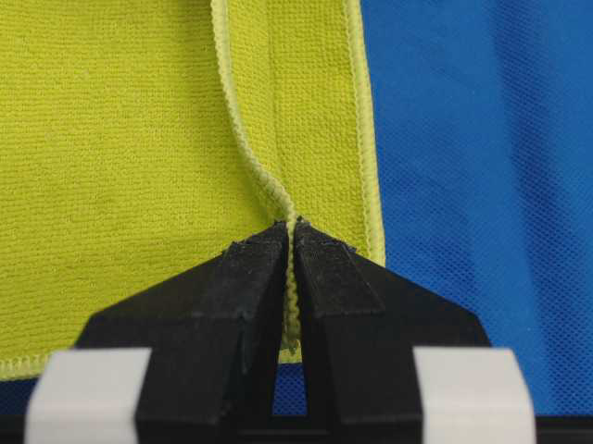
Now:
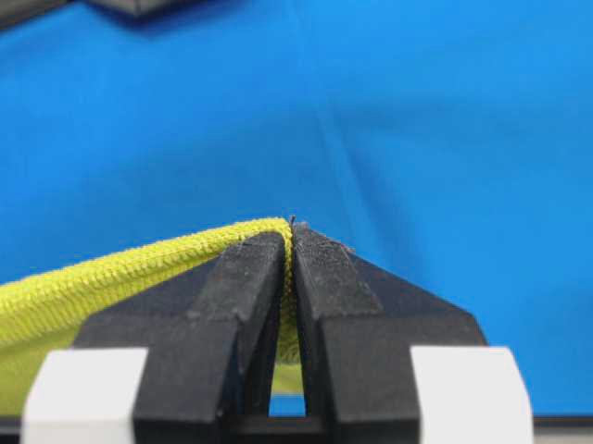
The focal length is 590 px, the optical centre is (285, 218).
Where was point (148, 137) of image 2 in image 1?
out of view
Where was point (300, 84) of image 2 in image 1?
out of view
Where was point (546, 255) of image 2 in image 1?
out of view
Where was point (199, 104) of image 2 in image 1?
out of view
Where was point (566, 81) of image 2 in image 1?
out of view
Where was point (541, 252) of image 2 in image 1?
out of view
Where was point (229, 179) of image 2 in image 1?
out of view
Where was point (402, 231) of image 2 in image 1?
out of view
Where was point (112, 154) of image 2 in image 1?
out of view
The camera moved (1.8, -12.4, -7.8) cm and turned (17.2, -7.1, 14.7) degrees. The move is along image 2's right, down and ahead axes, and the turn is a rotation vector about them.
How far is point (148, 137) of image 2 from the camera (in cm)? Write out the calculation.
Same point in image 1: out of view, so can't triangulate
Depth by eye ~ 42.9 cm
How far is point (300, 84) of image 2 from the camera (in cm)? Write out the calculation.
Same point in image 1: out of view, so can't triangulate
Depth by eye ~ 41.5 cm
